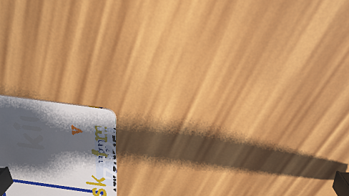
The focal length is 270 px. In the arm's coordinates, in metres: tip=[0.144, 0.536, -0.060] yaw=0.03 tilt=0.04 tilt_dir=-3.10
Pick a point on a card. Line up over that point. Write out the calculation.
Card: pixel (46, 173)
Spot straight below the gripper: (170, 166)
Gap right in the image ≈ -0.045 m
Gap up in the image ≈ -0.005 m
Image right, in the arm's axes = (cos(yaw), sin(yaw)) = (cos(0.03), sin(0.03)) = (1.000, 0.030)
Image up, in the arm's axes = (-sin(yaw), cos(yaw)) = (-0.030, 1.000)
Move = gap right * image right + gap up * image up = -0.045 * (1.000, 0.030) + (-0.005) * (-0.030, 1.000) = (-0.045, -0.006) m
Goal = tip + move = (0.144, 0.536) + (-0.045, -0.006) = (0.099, 0.530) m
Distance to move = sqrt((-0.045)^2 + (-0.006)^2) = 0.045 m
Lined up before moving (within 0.02 m)? 0.045 >= 0.02, so no
